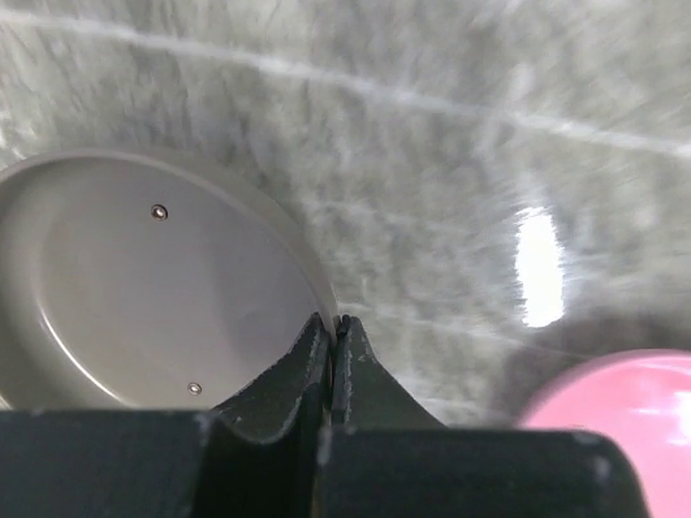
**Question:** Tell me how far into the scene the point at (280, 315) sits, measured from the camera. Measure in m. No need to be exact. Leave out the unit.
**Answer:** 0.16

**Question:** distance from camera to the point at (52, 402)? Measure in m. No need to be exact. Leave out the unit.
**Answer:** 0.17

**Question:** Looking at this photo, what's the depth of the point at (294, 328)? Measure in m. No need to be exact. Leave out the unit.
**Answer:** 0.16

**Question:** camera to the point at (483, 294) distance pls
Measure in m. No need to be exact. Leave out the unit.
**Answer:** 0.18

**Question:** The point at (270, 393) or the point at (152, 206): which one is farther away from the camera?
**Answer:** point at (152, 206)

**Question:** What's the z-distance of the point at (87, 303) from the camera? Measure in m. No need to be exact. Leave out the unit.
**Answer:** 0.17

